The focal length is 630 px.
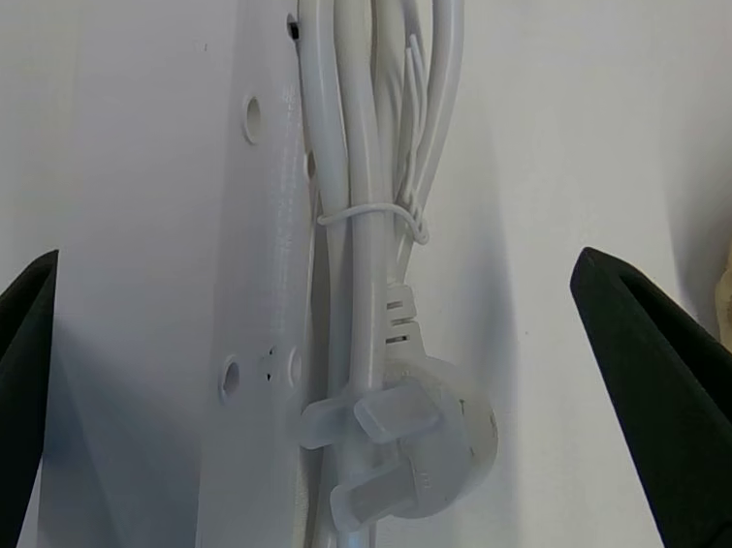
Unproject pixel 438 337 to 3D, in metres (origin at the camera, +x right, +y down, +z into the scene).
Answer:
(0.018, 0.016, 0.164)

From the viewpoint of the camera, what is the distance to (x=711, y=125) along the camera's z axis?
19.5 cm

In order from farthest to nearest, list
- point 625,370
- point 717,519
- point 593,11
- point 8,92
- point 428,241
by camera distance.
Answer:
point 593,11 > point 428,241 > point 8,92 > point 625,370 > point 717,519

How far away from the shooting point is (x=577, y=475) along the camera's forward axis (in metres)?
0.175

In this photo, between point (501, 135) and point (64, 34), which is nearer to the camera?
point (64, 34)

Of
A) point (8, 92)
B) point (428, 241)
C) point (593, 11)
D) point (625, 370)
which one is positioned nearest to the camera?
point (625, 370)

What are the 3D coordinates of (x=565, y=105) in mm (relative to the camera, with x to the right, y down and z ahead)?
(52, -45, 180)

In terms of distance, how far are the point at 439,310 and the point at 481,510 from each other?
53mm

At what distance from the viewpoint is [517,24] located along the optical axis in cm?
17.7

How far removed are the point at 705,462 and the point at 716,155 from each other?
0.429ft

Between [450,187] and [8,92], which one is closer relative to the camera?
[8,92]

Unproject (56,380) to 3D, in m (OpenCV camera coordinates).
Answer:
(-0.048, 0.017, 0.092)

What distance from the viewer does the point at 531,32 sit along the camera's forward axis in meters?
0.179

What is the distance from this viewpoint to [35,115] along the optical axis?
13.5 cm

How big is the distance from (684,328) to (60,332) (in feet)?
0.318

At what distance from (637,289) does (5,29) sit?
14.1 cm

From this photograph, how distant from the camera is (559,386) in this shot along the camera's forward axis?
0.175m

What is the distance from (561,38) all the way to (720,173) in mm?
60

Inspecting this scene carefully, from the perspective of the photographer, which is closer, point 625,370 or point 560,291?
point 625,370

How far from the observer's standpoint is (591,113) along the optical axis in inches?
7.19

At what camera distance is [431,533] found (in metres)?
0.160

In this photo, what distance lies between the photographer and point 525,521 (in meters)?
0.169

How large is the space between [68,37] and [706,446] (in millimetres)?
146
